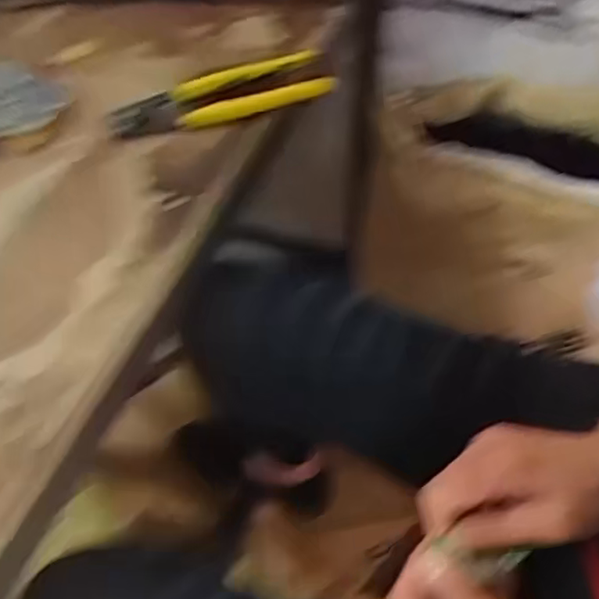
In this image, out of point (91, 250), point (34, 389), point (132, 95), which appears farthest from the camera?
point (132, 95)

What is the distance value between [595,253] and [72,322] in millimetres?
479

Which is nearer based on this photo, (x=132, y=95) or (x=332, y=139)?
(x=132, y=95)

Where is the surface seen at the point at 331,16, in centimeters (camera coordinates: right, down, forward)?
(2.7, -23.8, 52.9)

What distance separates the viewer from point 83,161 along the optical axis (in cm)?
43.6

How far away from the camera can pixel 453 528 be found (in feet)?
1.16

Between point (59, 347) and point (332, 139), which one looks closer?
point (59, 347)

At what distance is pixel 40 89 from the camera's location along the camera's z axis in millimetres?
452

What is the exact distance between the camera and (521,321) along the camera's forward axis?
687mm

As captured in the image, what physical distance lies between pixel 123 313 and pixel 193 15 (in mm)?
277

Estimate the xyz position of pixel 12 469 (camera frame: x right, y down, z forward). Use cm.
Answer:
(-14.5, 8.6, 31.8)

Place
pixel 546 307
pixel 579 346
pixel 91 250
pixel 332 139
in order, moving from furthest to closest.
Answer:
pixel 332 139
pixel 579 346
pixel 546 307
pixel 91 250

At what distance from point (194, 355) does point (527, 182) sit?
35.3 centimetres

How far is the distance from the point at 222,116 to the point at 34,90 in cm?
13.6

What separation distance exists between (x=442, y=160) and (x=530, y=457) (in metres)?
0.37

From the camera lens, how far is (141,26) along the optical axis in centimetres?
51.9

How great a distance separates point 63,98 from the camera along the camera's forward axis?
1.489 feet

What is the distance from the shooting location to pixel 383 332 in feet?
1.49

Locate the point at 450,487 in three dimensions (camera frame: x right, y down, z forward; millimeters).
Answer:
(85, 106, 355)

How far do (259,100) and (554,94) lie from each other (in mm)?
428

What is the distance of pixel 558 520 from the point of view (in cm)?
34.4

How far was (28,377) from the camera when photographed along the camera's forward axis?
13.51 inches

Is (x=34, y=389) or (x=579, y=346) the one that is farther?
(x=579, y=346)
